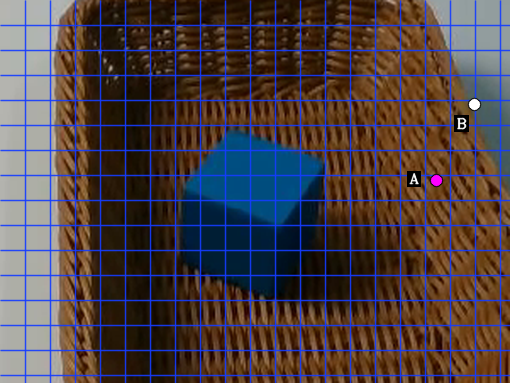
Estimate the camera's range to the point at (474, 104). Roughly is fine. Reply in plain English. The point at (474, 104) sits 630 mm from the camera.
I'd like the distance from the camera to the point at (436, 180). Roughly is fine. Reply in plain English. The camera is separated from the point at (436, 180) by 519 mm.
